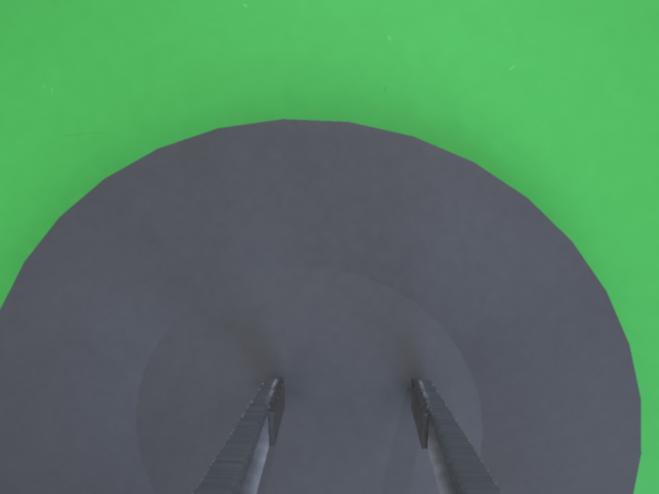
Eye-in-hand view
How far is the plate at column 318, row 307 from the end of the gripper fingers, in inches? The fingertips are 1.3in from the plate at column 318, row 307.
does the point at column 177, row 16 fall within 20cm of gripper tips yes
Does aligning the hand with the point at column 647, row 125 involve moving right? yes
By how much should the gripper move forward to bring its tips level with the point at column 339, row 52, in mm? The point at column 339, row 52 is 6mm ahead.
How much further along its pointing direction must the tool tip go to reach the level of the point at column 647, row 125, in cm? Roughly 0.7cm ahead of the tips.
